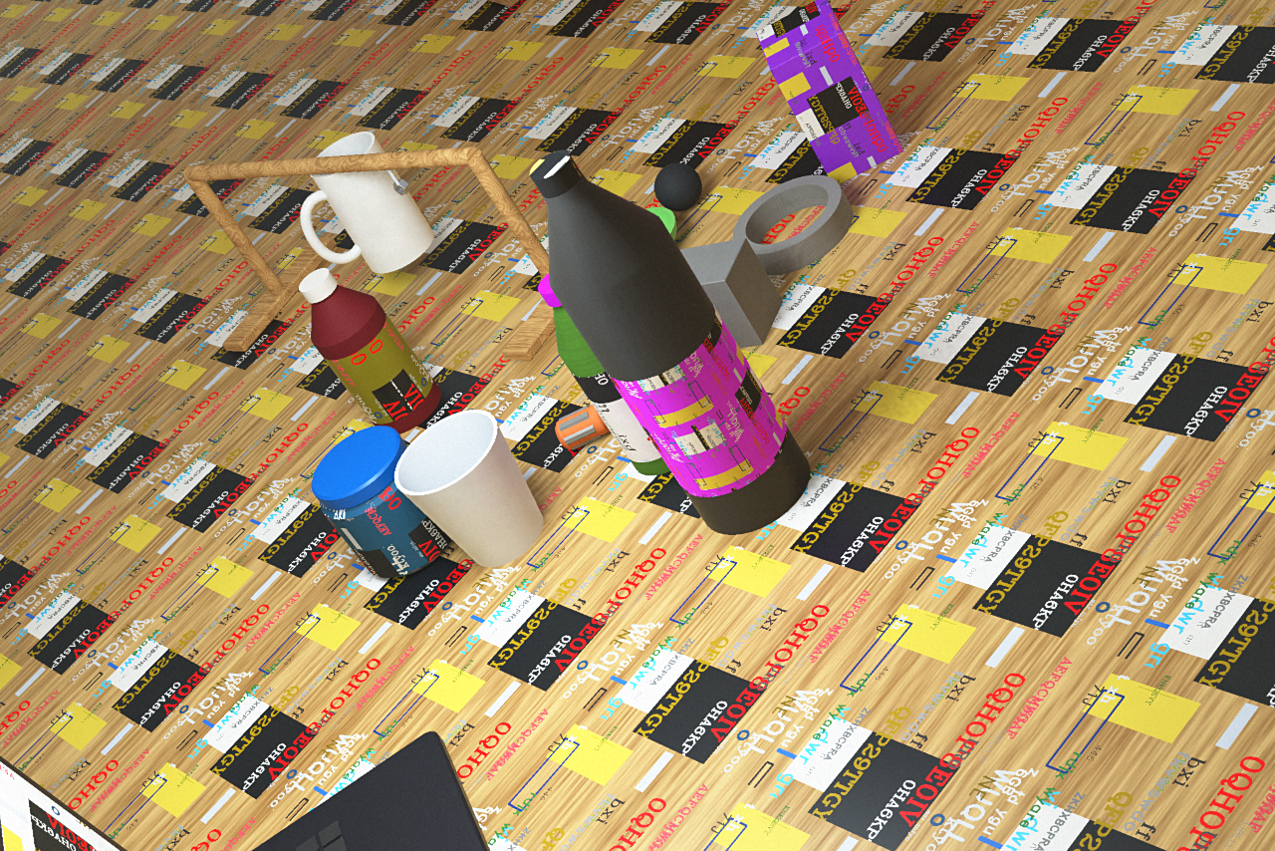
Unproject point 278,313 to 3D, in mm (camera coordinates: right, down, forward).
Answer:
(-362, -113, 2189)

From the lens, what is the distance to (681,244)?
190.3 cm

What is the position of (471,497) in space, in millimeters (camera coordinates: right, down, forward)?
(-124, 54, 1626)

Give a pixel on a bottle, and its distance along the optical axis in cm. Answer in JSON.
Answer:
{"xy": [668, 352], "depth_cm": 146.5}

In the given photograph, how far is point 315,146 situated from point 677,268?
109.2cm

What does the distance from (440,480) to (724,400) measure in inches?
11.75

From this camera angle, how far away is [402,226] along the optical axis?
2.026 metres

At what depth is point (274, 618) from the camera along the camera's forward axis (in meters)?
1.779

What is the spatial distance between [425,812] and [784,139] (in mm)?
753

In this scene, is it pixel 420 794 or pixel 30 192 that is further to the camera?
pixel 30 192

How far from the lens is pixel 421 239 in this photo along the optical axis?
204.3 cm

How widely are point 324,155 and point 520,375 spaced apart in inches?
12.89

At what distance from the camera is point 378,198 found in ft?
6.576

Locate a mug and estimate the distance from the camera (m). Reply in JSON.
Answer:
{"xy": [368, 211], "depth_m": 2.007}

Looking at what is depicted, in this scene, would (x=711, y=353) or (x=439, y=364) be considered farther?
(x=439, y=364)

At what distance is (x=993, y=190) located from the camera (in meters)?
1.729

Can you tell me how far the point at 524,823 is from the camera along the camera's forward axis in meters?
1.447

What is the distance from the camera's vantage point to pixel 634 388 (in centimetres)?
148.8

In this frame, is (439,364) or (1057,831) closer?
(1057,831)
